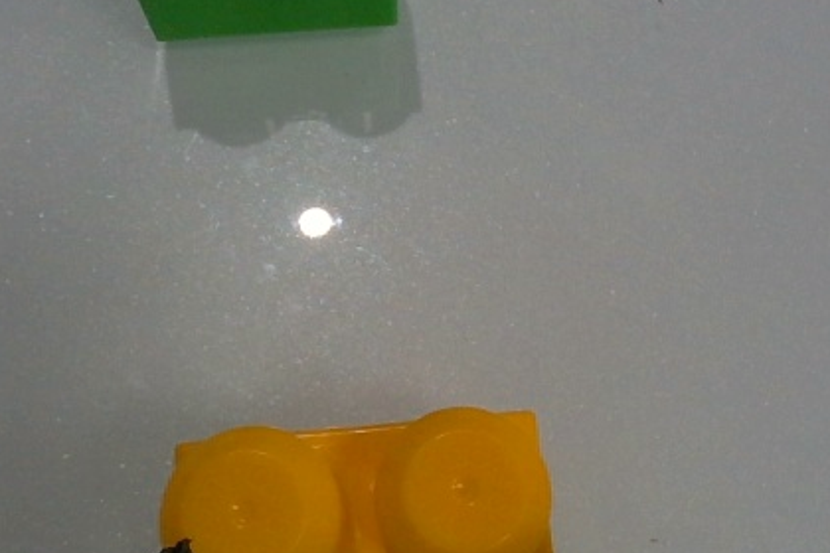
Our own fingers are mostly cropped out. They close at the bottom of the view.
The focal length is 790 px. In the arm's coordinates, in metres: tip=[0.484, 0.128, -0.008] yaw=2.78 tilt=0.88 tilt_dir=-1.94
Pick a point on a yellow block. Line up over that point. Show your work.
Yellow block: pixel (362, 516)
Going straight down, the gripper lands at: (482, 548)
Gap right in the image ≈ -0.018 m
Gap up in the image ≈ 0.005 m
Image right, in the arm's axes = (cos(yaw), sin(yaw)) = (cos(2.78), sin(2.78)) = (-0.935, 0.354)
Image up, in the arm's axes = (-sin(yaw), cos(yaw)) = (-0.354, -0.935)
Move = gap right * image right + gap up * image up = -0.018 * (-0.935, 0.354) + 0.005 * (-0.354, -0.935) = (0.015, -0.011) m
New position = tip + move = (0.484, 0.128) + (0.015, -0.011) = (0.499, 0.117) m
Distance to move = sqrt(0.015^2 + (-0.011)^2) = 0.019 m
Lined up already (within 0.02 m)? 0.019 < 0.02, so yes
